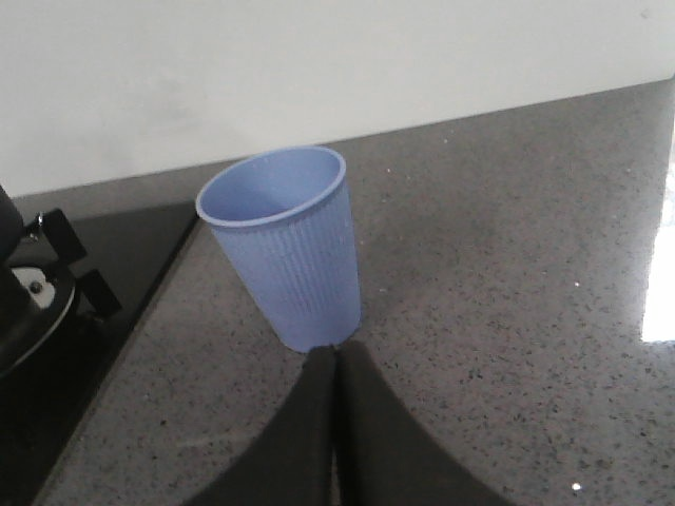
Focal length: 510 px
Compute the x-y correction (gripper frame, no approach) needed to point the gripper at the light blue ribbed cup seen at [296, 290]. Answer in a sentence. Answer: Aligning the claw with the light blue ribbed cup seen at [296, 290] in the gripper's own frame takes 2.2 centimeters left and 5.0 centimeters down.
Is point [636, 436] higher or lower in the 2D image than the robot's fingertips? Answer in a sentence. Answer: In the 2D image, point [636, 436] appears lower than the robot's fingertips.
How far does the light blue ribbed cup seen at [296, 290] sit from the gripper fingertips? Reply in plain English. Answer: Straight-line range from the fingertips to the light blue ribbed cup: 15.9 centimeters.
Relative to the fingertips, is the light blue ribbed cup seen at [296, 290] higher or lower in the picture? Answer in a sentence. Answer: The light blue ribbed cup seen at [296, 290] is higher in the picture.
